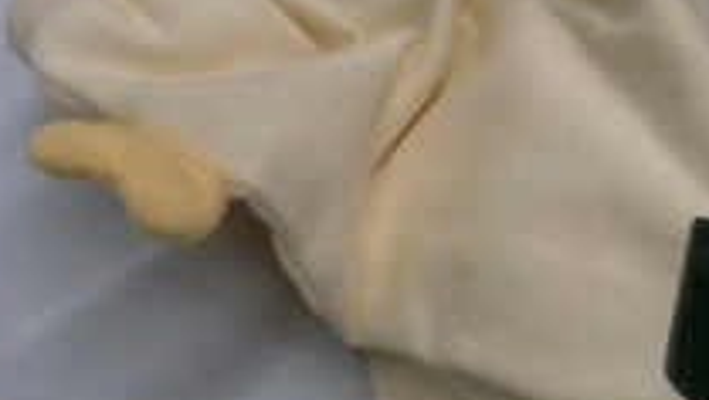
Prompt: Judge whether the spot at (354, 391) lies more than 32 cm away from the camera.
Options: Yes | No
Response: No

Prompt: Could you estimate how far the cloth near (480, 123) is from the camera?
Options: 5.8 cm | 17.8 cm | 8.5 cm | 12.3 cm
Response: 17.8 cm

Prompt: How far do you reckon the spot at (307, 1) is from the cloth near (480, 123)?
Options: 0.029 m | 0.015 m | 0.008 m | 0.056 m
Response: 0.056 m

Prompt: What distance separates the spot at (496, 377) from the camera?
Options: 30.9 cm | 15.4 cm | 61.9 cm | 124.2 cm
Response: 15.4 cm

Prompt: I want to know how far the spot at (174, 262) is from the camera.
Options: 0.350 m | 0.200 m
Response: 0.200 m

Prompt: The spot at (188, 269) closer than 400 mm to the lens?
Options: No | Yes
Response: Yes

